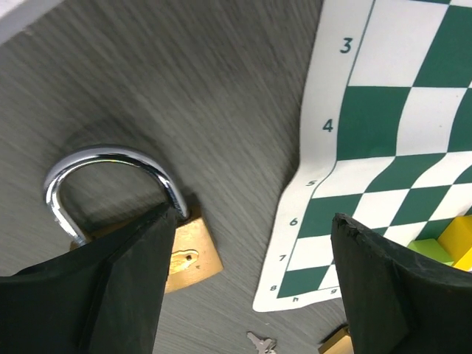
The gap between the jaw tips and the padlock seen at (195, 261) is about 0.050 meters.
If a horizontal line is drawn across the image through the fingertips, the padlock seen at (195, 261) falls below it.
